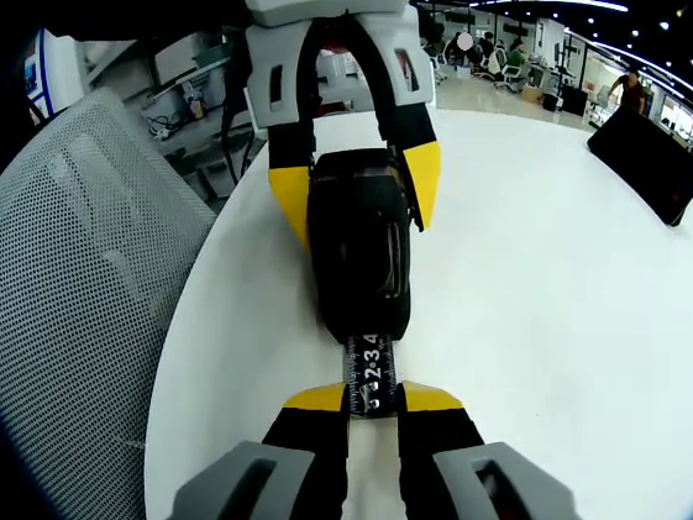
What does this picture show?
Two grippers with yellow-tipped fingers are at a black tape measure over a white table, with a short length of its numbered blade showing.
Measure how much further back the spot at <415, 262> is relative to the spot at <294, 168>. Use a full sentence.
Relative to the camera, the spot at <415, 262> is deeper than the spot at <294, 168> by 2 inches.
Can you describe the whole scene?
A black tape measure is held by a gripper above a white table, and a second pair of yellow-tipped fingers is at the end of its dark numbered blade. A grey mesh surface is on the left. Behind the table is a bright indoor workspace with people, chairs and ceiling lights.
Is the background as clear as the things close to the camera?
No, the background is small and less clear than the things up close.
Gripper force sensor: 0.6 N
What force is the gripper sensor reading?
The gripper force sensor reads 0.6 N.
distance camera the barely drawn blade near <371, 366>
Use a full sentence.
The picture puts the barely drawn blade near <371, 366> at a depth of 5 inches.
